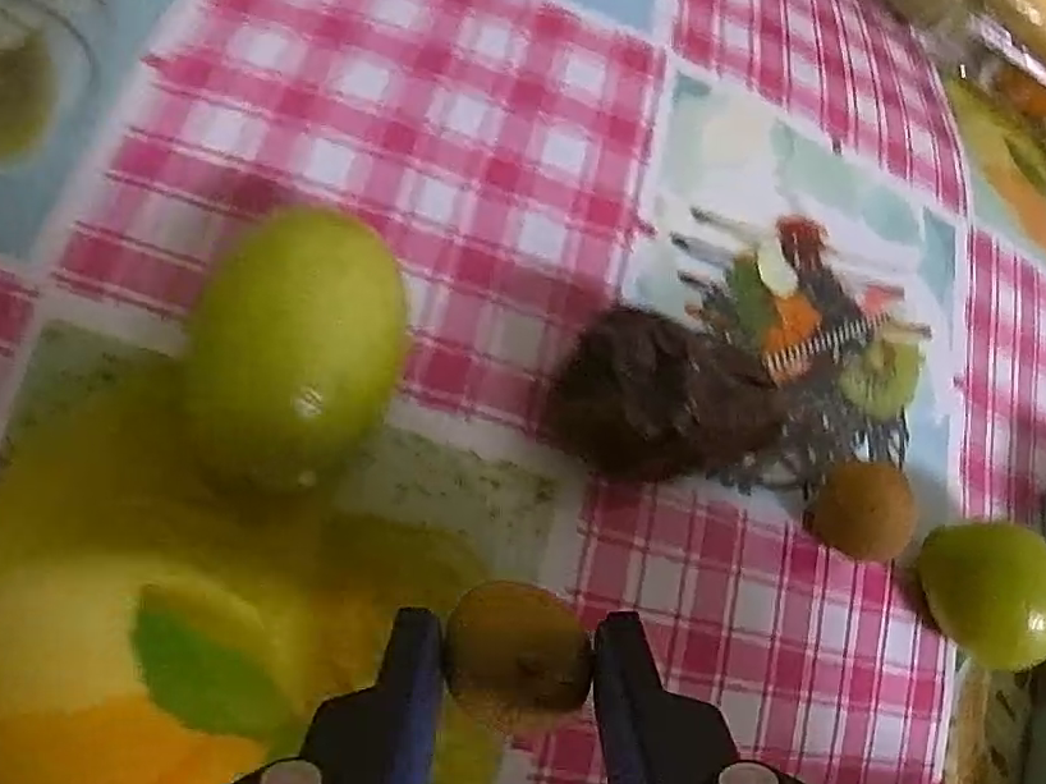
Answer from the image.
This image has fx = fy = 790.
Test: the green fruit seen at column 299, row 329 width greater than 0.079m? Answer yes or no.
No
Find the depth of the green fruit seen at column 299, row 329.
0.123m
